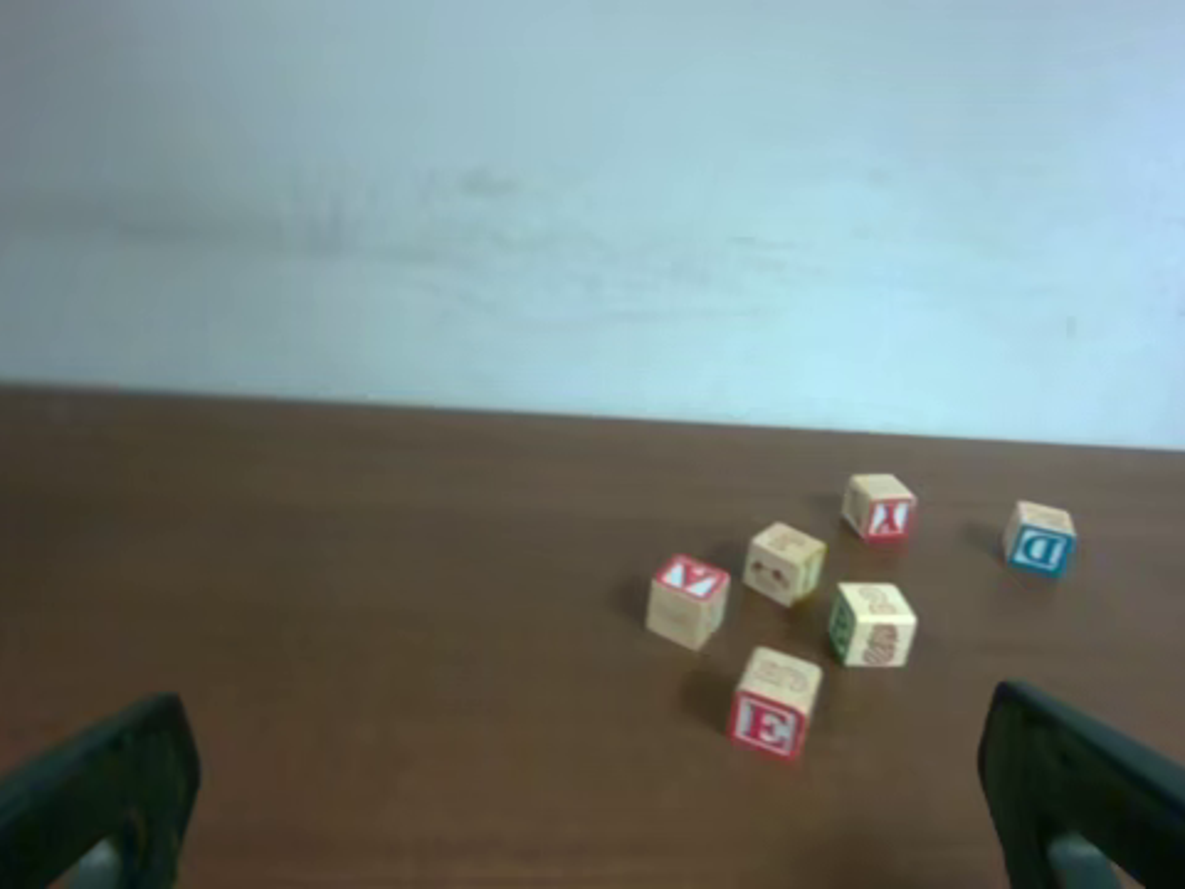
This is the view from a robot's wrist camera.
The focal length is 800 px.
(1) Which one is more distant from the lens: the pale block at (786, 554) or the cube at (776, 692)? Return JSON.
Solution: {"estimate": "pale block"}
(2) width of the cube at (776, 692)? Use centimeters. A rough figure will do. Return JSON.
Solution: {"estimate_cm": 3}
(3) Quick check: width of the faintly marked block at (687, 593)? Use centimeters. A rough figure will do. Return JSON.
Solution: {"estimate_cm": 4}
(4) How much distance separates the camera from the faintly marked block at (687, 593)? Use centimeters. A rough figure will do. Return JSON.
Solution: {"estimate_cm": 39}
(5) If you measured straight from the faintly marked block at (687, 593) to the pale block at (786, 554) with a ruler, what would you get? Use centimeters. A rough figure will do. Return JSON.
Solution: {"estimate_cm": 7}
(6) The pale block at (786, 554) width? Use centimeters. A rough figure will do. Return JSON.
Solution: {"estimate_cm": 4}
